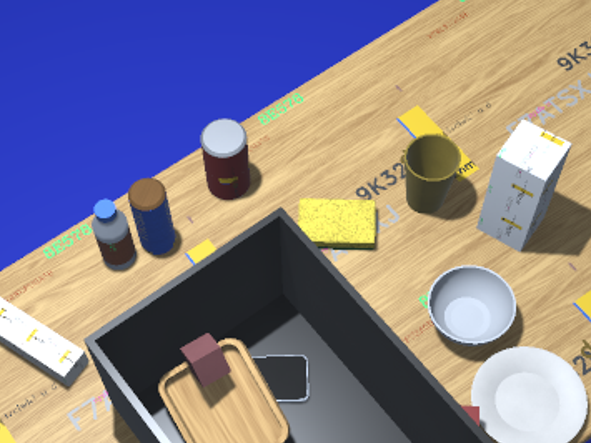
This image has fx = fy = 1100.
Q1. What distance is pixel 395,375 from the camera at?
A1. About 136 cm

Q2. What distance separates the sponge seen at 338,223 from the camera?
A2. About 161 cm

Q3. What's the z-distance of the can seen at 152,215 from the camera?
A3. About 151 cm

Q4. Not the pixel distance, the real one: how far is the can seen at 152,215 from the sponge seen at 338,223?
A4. About 28 cm

